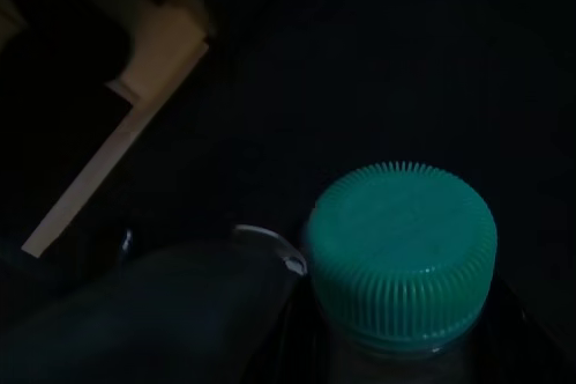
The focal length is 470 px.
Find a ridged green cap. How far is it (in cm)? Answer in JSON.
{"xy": [402, 234], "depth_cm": 7.0}
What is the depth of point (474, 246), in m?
0.069
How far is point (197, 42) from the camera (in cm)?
56.8
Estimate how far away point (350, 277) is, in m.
0.067
